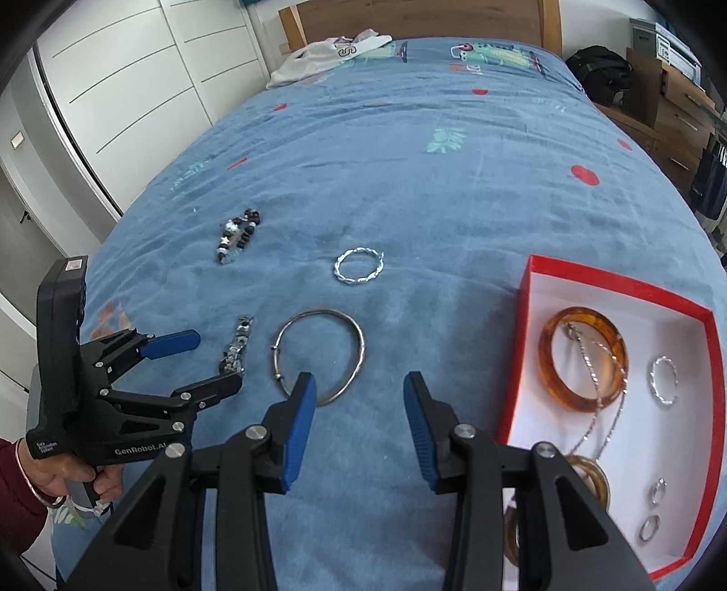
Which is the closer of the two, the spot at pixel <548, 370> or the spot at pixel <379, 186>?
spot at pixel <548, 370>
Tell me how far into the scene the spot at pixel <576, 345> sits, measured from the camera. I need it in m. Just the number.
0.150
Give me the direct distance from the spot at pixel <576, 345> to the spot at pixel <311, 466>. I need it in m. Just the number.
0.194
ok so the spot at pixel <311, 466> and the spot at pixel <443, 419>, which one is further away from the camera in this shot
spot at pixel <311, 466>
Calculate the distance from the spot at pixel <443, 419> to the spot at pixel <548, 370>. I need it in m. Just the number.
0.106
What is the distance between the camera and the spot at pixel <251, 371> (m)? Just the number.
0.195
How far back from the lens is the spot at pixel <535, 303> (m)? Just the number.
0.173
